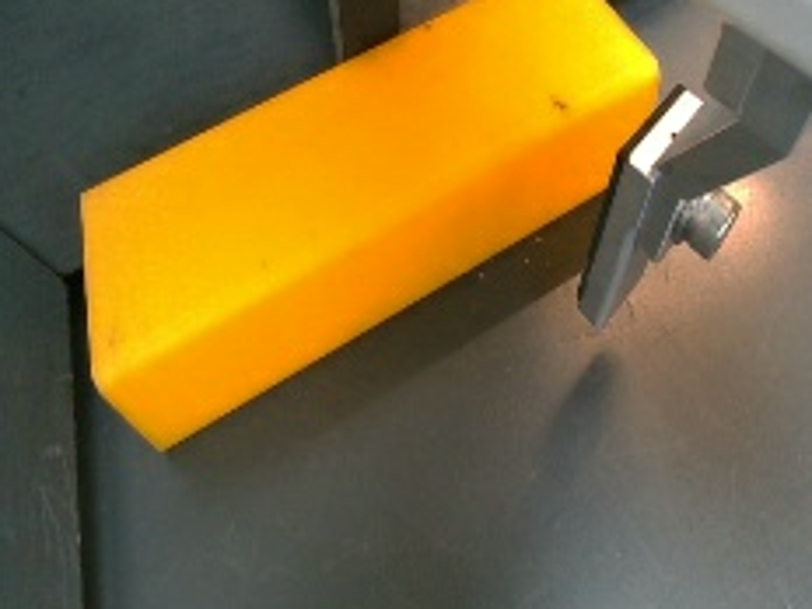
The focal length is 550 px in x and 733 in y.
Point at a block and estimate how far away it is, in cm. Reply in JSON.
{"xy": [225, 264], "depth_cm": 12.8}
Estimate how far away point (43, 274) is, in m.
0.155
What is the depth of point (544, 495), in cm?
12.9
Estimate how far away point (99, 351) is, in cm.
12.0
